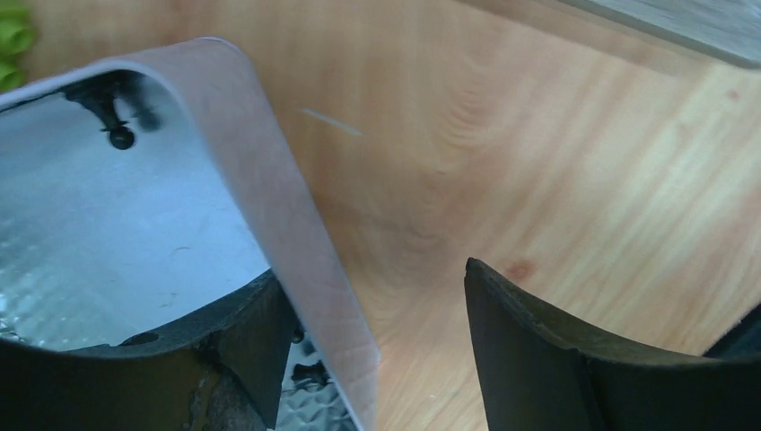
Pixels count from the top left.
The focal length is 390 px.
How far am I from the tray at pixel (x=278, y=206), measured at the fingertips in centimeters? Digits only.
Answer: 4.6
